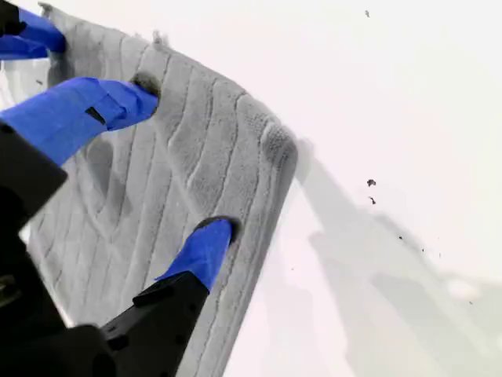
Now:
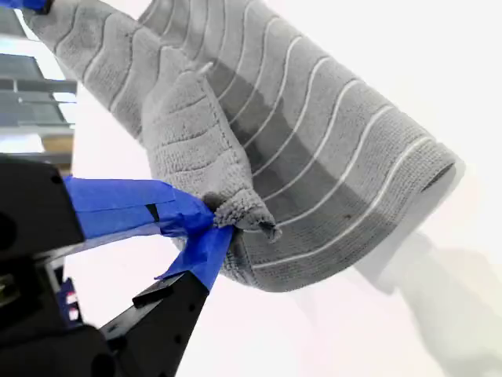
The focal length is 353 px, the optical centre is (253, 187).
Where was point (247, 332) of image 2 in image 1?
out of view
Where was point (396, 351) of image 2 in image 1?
out of view
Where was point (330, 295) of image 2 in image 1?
out of view
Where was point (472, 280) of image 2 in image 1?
out of view
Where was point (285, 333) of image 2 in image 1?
out of view
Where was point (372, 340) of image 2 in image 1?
out of view
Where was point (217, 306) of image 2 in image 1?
out of view
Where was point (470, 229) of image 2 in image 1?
out of view
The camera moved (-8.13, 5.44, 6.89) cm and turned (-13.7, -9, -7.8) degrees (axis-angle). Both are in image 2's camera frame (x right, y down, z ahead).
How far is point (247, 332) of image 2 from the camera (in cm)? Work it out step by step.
In image 1: out of view, so can't triangulate
Depth ≈ 31.0 cm
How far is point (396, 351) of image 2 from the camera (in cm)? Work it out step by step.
In image 1: out of view, so can't triangulate
Depth ≈ 20.7 cm
